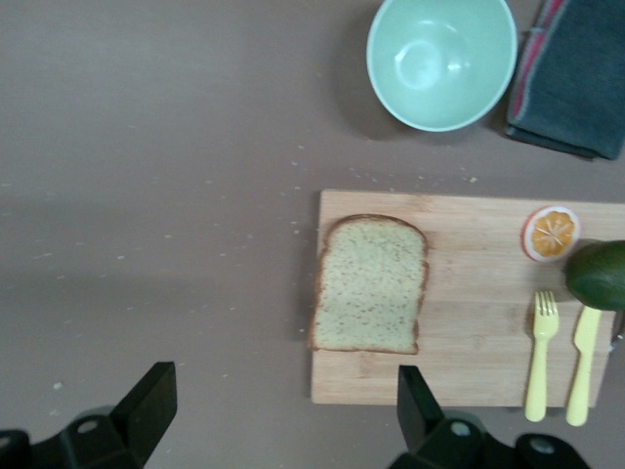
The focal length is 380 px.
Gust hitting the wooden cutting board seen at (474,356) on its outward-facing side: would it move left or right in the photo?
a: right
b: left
b: left
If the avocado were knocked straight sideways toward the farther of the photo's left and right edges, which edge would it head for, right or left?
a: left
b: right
a: left
